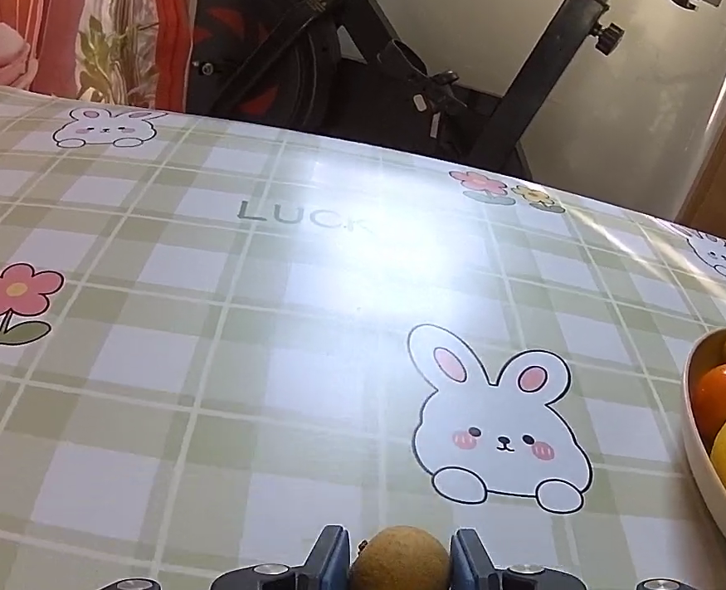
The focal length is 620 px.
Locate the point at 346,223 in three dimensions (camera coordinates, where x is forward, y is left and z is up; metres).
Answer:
(0.323, 0.009, 0.037)

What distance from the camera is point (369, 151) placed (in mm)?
416

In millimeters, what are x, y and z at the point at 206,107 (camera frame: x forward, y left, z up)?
(1191, 315, 385)

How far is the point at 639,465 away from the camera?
0.22m

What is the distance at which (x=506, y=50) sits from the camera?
1219 millimetres

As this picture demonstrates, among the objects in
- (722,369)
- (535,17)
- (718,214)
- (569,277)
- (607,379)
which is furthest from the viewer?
(535,17)

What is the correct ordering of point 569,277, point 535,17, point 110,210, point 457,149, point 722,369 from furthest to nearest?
1. point 535,17
2. point 457,149
3. point 569,277
4. point 110,210
5. point 722,369

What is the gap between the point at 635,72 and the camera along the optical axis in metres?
1.20

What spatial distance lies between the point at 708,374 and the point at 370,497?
0.501ft

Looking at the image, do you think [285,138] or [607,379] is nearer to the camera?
[607,379]

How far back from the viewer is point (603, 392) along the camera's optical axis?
0.826ft

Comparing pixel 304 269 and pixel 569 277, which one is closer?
pixel 304 269

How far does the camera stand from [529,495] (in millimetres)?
197

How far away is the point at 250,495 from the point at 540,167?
1.30 m

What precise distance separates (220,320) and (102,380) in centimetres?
5.5

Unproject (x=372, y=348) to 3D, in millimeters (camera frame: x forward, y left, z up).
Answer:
(244, -4, -21)

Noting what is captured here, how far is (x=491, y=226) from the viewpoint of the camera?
35.8 centimetres

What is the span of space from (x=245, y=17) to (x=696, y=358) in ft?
3.54

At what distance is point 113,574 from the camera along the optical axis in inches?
5.73

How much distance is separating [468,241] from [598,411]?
0.13m

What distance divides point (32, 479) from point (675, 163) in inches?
54.37

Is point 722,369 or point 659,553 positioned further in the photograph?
point 722,369

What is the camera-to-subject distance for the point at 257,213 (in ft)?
1.03
